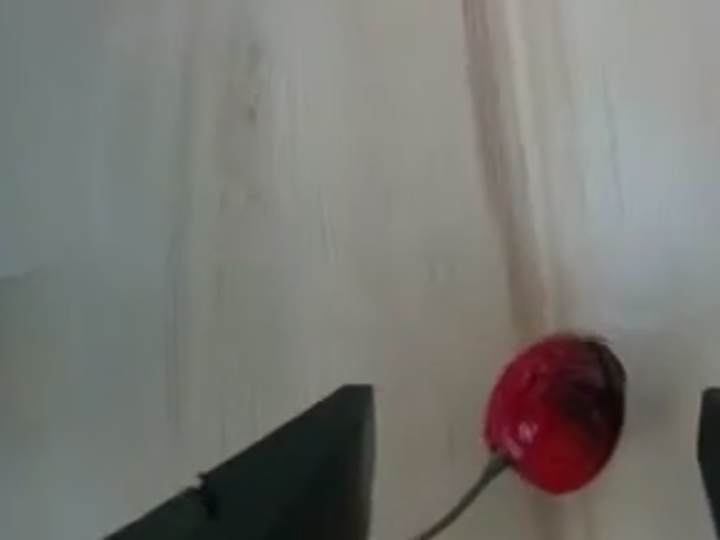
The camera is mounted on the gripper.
[INFO] the point at 110,310 depth (from camera): 15 cm
[INFO] proximity winner the point at 389,191 vs the point at 347,538: The point at 347,538
[INFO] the point at 110,310 → the point at 342,105 length: 5 cm
[INFO] the point at 364,405 z-depth: 10 cm
